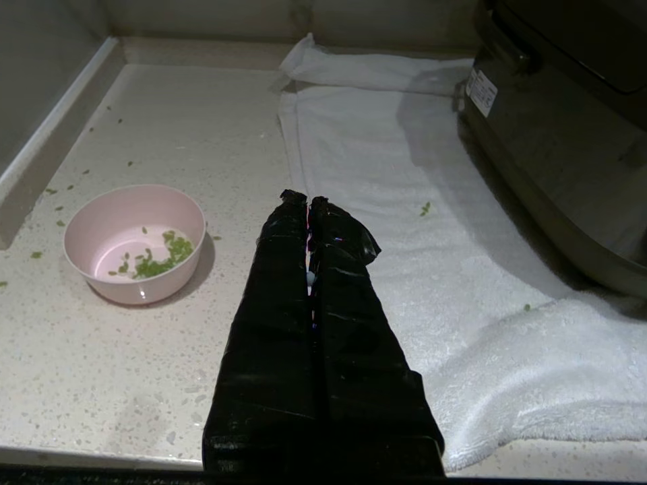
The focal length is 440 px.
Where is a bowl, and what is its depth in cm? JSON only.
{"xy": [121, 226], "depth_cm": 42.1}
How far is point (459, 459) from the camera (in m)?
0.29
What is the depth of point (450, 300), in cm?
38.1
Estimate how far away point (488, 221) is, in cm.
44.6
